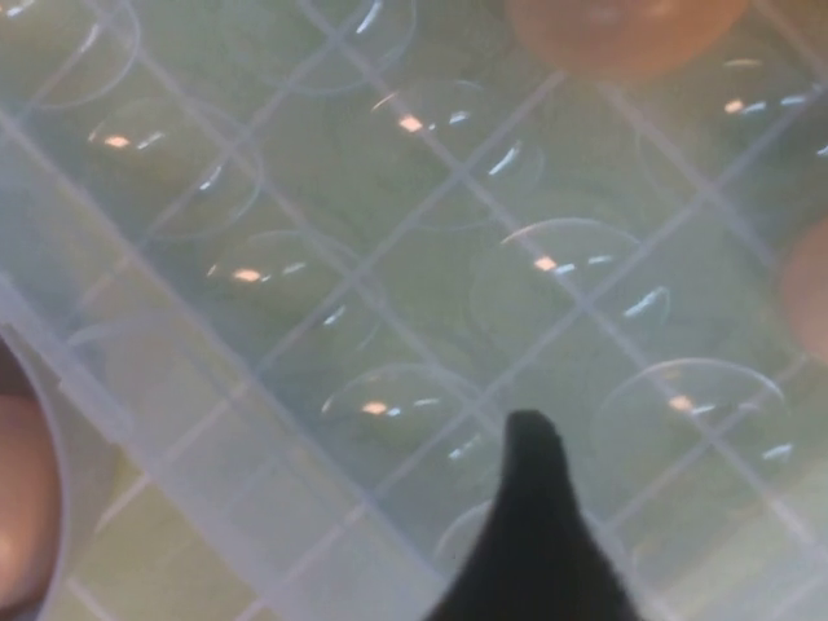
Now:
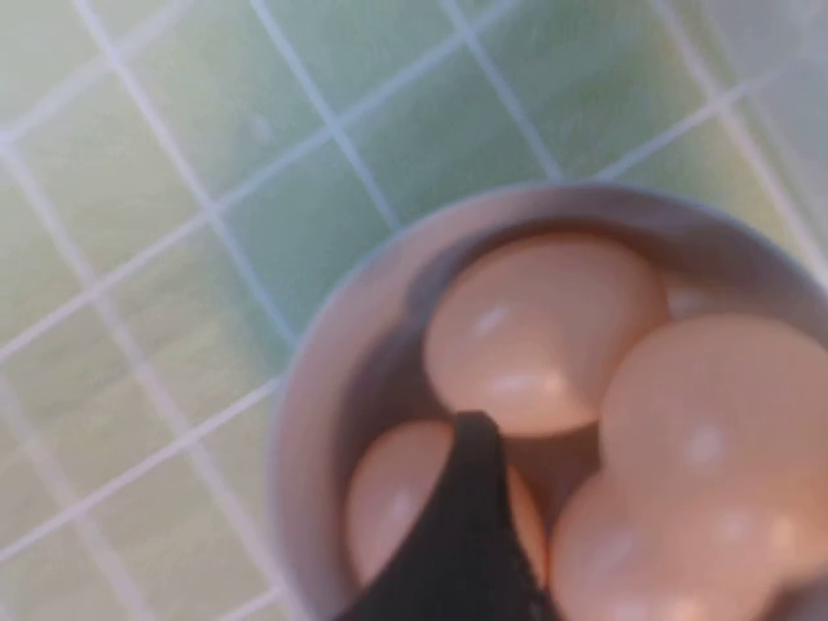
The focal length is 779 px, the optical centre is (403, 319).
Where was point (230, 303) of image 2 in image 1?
out of view
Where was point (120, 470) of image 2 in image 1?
out of view
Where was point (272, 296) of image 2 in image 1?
out of view
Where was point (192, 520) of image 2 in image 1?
out of view
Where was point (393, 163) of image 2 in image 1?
out of view
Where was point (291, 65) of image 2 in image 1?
out of view
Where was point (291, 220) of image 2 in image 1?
out of view
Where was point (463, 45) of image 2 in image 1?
out of view
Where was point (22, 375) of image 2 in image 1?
out of view
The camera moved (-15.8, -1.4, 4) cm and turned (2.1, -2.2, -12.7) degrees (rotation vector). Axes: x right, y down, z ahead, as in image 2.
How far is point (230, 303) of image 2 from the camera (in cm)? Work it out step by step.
In image 1: out of view, so can't triangulate
Depth ≈ 21.4 cm
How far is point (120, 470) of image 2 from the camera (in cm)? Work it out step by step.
In image 1: out of view, so can't triangulate
Depth ≈ 22.2 cm
